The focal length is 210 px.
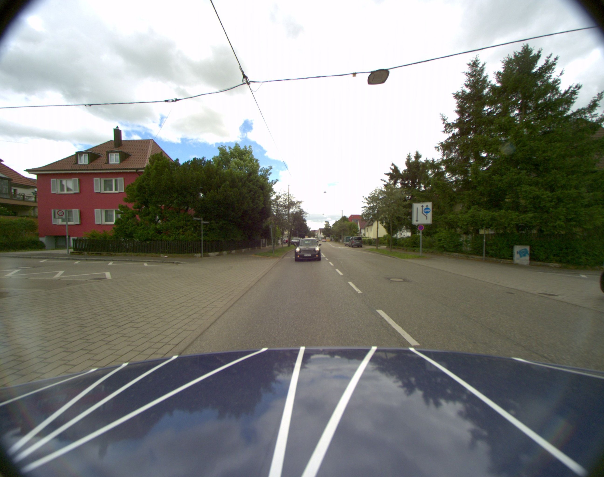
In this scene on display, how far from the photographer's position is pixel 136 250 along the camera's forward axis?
46.6ft

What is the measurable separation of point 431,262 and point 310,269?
27.4ft

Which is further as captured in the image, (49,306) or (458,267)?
(458,267)

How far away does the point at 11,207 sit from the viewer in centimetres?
2649

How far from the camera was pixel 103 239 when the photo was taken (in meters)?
14.6

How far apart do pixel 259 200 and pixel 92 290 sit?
12373mm

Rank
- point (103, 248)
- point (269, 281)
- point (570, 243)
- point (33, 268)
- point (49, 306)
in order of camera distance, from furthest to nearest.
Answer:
point (103, 248) > point (570, 243) > point (33, 268) > point (269, 281) > point (49, 306)

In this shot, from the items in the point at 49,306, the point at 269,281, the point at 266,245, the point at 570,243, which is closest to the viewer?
the point at 49,306

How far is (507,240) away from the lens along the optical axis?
12928 millimetres

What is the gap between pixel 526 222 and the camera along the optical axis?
1118 centimetres

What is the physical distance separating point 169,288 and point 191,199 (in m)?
8.22

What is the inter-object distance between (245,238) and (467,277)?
1764 centimetres

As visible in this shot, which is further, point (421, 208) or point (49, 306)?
point (421, 208)

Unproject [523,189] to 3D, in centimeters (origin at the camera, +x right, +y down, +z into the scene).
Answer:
(1135, -261, 1090)

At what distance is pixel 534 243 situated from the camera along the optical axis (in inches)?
488

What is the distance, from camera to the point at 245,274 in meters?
9.90

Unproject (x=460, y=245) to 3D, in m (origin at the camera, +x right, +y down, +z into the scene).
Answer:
(11.53, 0.33, 15.57)

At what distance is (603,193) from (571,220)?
198cm

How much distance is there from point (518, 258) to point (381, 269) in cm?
916

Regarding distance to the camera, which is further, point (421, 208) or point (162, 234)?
point (421, 208)

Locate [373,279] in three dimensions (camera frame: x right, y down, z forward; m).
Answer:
(2.66, 1.46, 8.05)

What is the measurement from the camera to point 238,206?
15734 millimetres

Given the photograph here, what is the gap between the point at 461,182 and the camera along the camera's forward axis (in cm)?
1645
